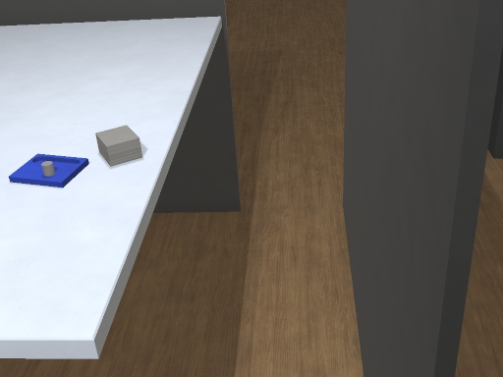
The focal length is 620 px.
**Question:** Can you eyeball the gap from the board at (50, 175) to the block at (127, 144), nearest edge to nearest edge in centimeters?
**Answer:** 2.5 cm.

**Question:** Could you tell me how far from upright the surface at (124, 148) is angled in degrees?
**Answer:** 0°.

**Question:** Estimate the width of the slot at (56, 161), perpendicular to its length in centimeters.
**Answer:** 2.2 cm.

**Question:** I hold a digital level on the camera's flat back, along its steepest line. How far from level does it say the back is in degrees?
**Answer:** 60°.

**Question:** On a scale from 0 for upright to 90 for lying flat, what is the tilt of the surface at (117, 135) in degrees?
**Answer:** 90°.

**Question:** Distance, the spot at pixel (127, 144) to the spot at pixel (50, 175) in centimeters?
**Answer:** 12.2 cm.

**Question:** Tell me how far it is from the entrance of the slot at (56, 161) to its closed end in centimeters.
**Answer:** 0.7 cm.

